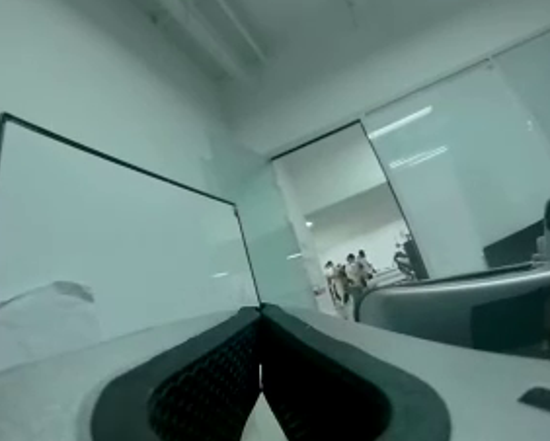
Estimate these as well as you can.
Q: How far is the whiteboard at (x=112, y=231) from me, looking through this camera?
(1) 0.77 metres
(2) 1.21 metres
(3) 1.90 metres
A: (1) 0.77 metres
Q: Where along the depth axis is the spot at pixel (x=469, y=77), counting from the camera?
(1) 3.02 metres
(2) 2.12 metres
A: (2) 2.12 metres
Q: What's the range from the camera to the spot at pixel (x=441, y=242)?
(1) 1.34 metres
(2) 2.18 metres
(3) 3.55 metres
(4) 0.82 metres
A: (2) 2.18 metres
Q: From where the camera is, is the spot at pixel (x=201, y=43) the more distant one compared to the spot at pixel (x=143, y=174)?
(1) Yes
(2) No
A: (1) Yes
